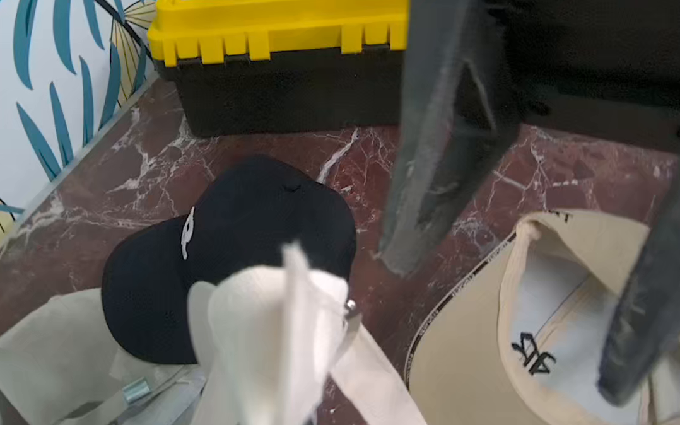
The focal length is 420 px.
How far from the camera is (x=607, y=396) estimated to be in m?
0.094

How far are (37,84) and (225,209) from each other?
1.148 ft

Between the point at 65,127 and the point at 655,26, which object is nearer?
the point at 655,26

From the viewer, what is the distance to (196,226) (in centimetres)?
36.1

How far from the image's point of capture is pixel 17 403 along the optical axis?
0.966ft

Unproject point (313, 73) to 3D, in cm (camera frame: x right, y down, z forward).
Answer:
(-3.4, -15.4, 48.6)

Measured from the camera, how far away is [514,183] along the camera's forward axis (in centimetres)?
52.2

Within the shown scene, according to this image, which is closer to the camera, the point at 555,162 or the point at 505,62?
the point at 505,62

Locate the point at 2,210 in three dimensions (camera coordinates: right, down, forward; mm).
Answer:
(-426, 0, 476)

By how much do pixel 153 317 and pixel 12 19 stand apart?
377 millimetres

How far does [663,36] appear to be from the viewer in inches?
4.51

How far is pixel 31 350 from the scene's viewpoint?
1.121 feet

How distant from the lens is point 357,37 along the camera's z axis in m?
0.446

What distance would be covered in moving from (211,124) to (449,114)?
0.471 meters

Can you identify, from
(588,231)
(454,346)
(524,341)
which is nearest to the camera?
(454,346)

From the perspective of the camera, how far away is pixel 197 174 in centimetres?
52.2

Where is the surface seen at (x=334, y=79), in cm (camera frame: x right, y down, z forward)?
(-0.9, -15.0, 49.7)

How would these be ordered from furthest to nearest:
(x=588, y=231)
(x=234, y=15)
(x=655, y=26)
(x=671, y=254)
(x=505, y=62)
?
(x=234, y=15) → (x=588, y=231) → (x=505, y=62) → (x=655, y=26) → (x=671, y=254)

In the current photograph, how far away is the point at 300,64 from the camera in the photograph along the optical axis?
0.466m

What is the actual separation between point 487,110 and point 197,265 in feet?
0.934

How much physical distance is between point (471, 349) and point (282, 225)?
0.164m

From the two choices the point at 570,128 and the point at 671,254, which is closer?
the point at 671,254

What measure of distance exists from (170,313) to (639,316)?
1.200 ft
